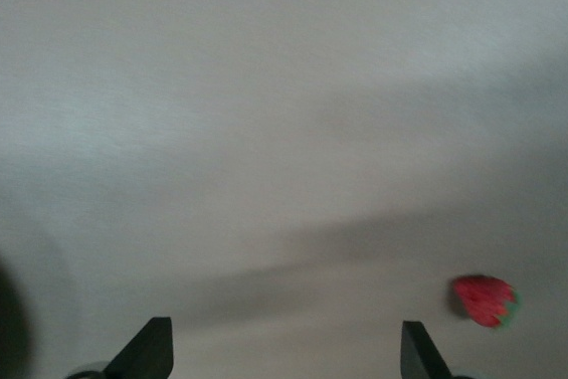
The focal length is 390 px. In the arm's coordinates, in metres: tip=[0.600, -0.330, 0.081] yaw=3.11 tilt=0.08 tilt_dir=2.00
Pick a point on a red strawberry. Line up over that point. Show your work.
Red strawberry: at (491, 301)
Spot straight below the gripper: (290, 271)
Error right in the picture ≈ 0.121 m
Error up in the picture ≈ -0.015 m
Picture right, in the arm's axes = (cos(yaw), sin(yaw)) = (cos(3.11), sin(3.11)) = (-1.000, 0.032)
Picture up, in the arm's axes = (-sin(yaw), cos(yaw)) = (-0.032, -1.000)
Move = error right * picture right + error up * picture up = 0.121 * (-1.000, 0.032) + (-0.015) * (-0.032, -1.000) = (-0.121, 0.019) m
Target = tip + move = (0.600, -0.330) + (-0.121, 0.019) = (0.479, -0.311) m
Distance to move = sqrt((-0.121)^2 + 0.019^2) = 0.122 m
Lined up before the move (within 0.02 m)? 0.122 >= 0.02, so no
